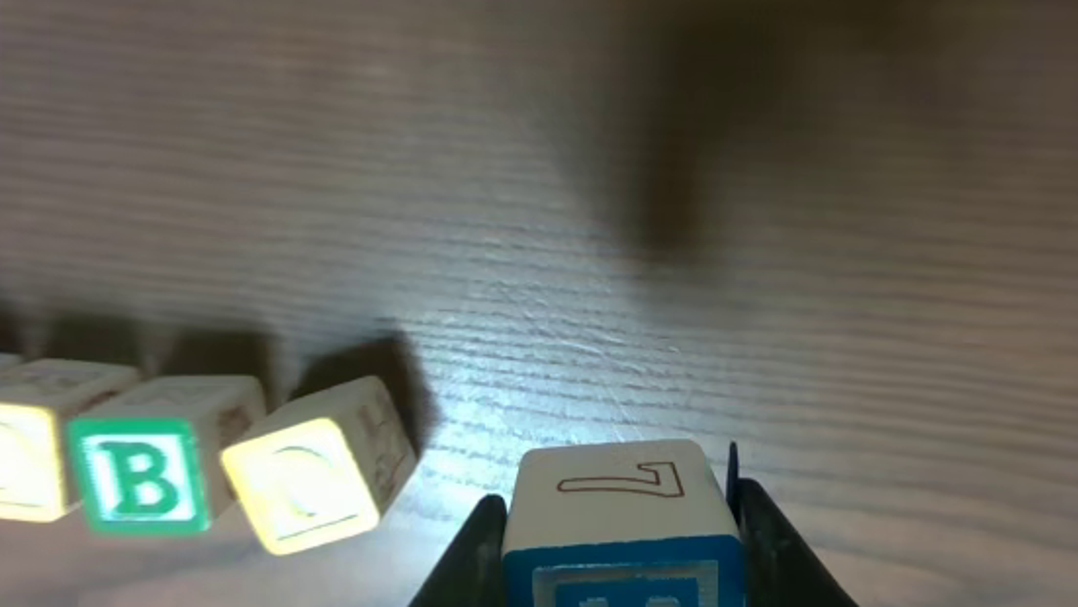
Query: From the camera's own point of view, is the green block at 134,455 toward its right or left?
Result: left
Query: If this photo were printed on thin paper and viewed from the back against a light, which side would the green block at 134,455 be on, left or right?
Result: right
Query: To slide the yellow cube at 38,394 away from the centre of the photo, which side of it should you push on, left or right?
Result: right
